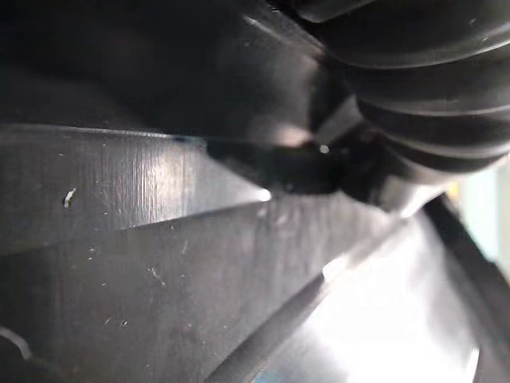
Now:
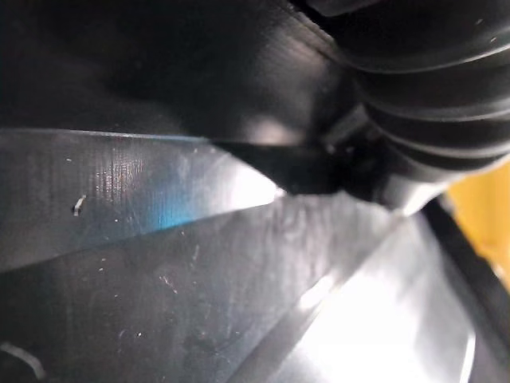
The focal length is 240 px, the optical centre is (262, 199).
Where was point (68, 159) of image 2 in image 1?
moved
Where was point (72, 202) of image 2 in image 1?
moved
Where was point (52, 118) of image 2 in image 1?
on the gripper
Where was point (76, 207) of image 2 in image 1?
moved
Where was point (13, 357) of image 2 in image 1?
on the gripper
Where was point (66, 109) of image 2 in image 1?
on the gripper
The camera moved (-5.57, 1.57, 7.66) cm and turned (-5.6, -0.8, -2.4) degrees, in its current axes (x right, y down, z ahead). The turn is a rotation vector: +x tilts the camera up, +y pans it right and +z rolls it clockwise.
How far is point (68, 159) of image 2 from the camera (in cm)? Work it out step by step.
Same point in image 1: it moved, so can't triangulate
Depth by eye ≈ 6.8 cm
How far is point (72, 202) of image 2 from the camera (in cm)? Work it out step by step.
Same point in image 1: it moved, so can't triangulate
Depth by eye ≈ 6.9 cm
